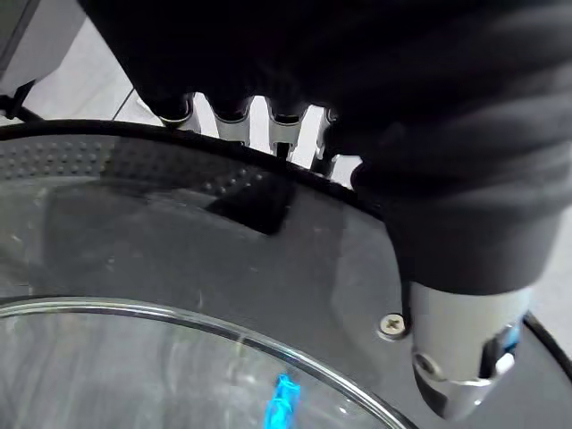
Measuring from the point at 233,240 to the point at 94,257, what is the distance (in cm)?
8.1

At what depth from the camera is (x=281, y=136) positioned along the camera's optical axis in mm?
134

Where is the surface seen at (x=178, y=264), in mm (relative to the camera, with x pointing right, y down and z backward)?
(-61, 23, -145)

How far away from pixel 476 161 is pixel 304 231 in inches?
3.20

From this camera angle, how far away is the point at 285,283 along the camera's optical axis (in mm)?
138

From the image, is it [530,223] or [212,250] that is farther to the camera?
[212,250]

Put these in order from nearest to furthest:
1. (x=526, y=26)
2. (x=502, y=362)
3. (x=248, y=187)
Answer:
(x=526, y=26), (x=502, y=362), (x=248, y=187)

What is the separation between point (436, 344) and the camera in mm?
76

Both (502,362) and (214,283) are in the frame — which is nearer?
(502,362)

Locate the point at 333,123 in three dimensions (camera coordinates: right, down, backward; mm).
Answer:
(10, -24, -65)

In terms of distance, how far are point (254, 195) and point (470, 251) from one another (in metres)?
0.085

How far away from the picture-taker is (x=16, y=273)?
0.147 metres

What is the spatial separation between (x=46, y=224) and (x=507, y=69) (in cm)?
19.0

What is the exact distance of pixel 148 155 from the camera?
0.396 feet

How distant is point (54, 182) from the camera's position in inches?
5.13

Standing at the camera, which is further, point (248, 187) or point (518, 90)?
point (248, 187)

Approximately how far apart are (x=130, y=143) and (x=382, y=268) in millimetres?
125

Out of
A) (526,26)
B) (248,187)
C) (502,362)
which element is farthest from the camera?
(248,187)

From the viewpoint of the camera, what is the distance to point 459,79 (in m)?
0.042

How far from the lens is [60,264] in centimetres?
14.9

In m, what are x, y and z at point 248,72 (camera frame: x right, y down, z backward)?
(-0.011, -0.039, -0.070)

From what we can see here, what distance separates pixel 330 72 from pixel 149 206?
11.1cm

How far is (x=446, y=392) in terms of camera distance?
8.3cm
